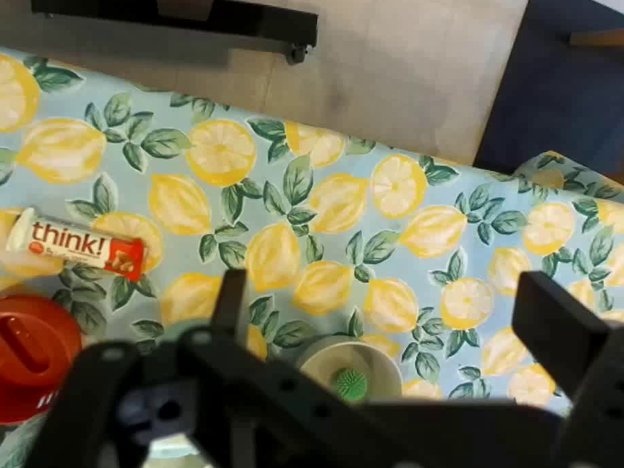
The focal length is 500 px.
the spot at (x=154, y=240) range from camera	22.1 inches
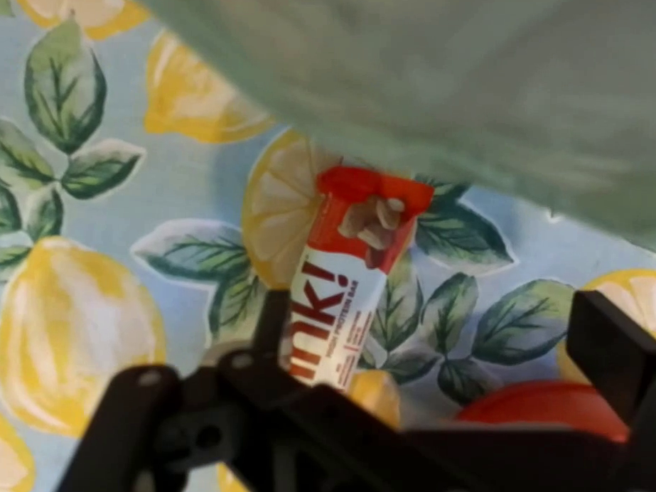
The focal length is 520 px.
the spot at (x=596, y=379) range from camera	5.6 inches
